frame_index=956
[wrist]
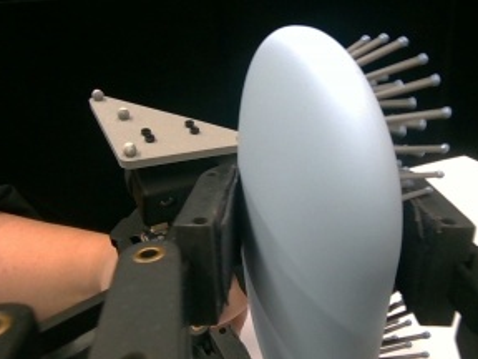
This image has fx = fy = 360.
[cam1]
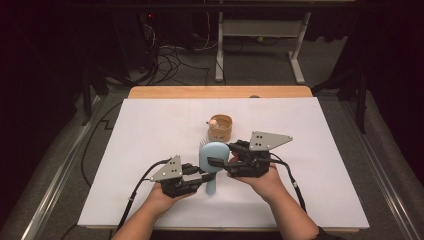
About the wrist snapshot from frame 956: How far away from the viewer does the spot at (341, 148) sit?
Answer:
6.9 centimetres
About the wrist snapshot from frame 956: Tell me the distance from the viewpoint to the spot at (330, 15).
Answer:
104.3 centimetres
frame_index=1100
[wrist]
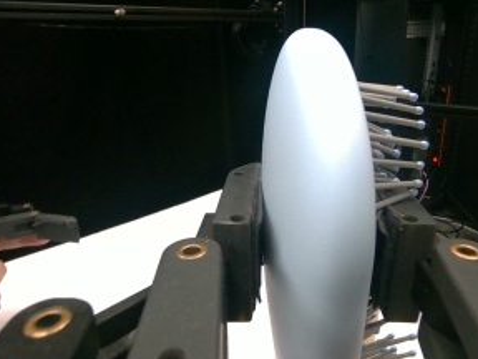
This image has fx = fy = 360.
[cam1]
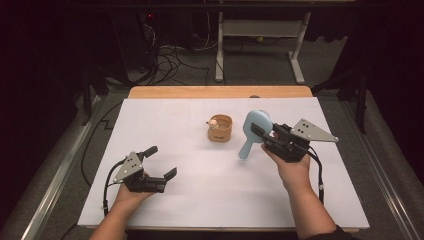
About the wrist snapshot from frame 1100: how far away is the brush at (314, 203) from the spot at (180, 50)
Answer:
129.1 centimetres
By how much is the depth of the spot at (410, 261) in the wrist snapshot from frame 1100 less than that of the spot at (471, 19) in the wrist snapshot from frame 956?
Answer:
103.4 centimetres
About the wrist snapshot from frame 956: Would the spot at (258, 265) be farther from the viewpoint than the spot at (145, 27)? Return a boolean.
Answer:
false
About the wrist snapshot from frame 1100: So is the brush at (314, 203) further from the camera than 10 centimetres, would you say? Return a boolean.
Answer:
false
